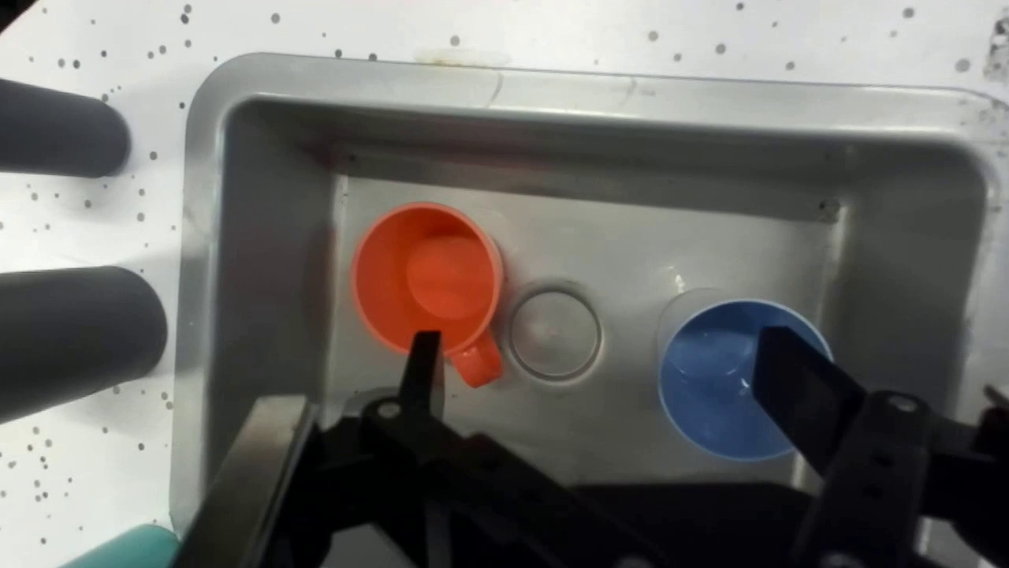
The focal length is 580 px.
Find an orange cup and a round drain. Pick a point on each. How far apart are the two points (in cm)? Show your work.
Orange cup: pixel (426, 267), depth ≈ 25.8 cm
Round drain: pixel (555, 324), depth ≈ 25.3 cm
Gap across the image ≈ 6.3 cm
Depth gap = 25.8 − 25.3 = 0.5 cm
Total distance = √(gap across the image² + depth gap²) = √(6.3² + 0.5²) = 6.3 cm
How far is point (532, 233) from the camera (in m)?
0.252
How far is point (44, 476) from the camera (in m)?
0.230
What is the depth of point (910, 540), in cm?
7.4
